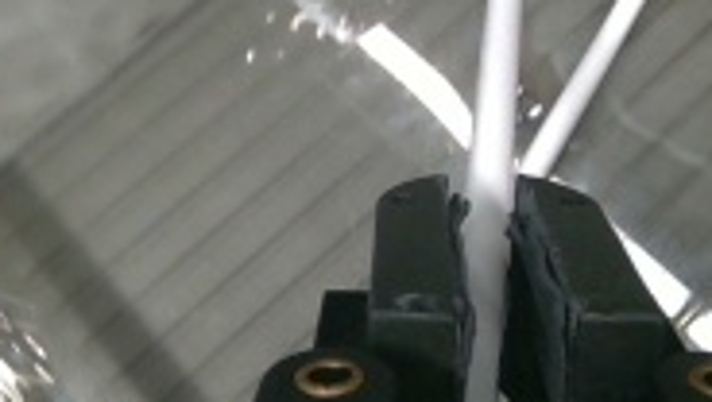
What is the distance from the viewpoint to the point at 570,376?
0.239ft

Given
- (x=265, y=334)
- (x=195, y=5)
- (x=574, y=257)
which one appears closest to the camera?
(x=574, y=257)

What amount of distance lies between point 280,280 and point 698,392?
12.3 cm

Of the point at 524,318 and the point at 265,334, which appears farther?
the point at 265,334

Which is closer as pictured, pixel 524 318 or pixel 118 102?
pixel 524 318

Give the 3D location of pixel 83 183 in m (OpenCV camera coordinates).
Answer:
(-0.062, -0.004, 0.194)

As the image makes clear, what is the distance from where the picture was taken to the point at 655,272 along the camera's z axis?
171 millimetres

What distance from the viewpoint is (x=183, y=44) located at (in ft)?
0.66

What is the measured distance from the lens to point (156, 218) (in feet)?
0.62

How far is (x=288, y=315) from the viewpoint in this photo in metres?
0.18

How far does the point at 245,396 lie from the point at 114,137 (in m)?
0.07

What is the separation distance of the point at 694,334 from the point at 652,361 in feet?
0.34

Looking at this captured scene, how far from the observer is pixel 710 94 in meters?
0.18

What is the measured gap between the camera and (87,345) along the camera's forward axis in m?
0.18

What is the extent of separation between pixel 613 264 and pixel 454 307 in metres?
0.02

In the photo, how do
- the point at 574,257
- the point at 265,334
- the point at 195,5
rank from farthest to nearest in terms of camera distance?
the point at 195,5 → the point at 265,334 → the point at 574,257

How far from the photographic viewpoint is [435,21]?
0.19 meters

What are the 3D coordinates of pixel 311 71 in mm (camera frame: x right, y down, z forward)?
(-10, -30, 194)

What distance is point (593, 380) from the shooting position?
0.07 m

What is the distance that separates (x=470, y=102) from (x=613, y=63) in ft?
0.11

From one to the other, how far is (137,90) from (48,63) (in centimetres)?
2.1

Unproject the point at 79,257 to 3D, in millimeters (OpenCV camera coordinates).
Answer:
(-61, 12, 189)

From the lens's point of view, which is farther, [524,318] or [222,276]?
[222,276]
